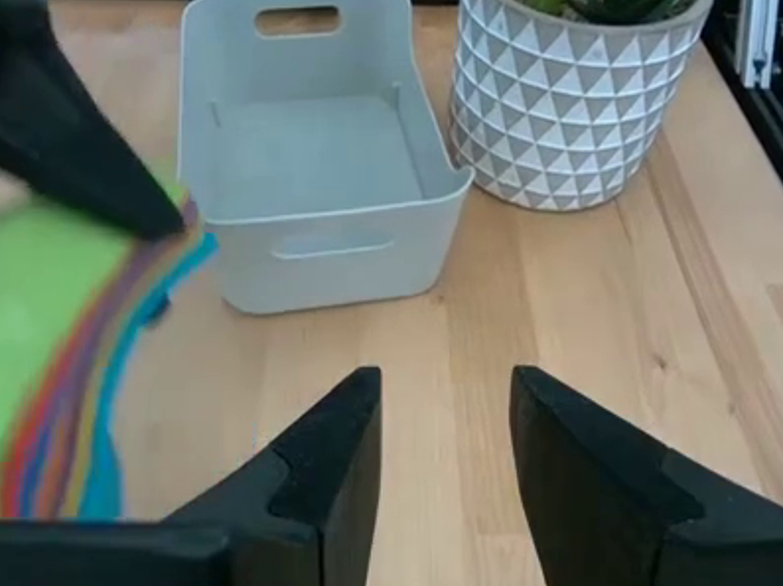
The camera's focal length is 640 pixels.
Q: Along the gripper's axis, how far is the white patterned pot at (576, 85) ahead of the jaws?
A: Around 241 millimeters to go.
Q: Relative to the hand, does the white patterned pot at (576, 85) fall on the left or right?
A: right
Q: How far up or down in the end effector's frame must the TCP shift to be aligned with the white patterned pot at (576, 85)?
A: Move 37 millimeters up.
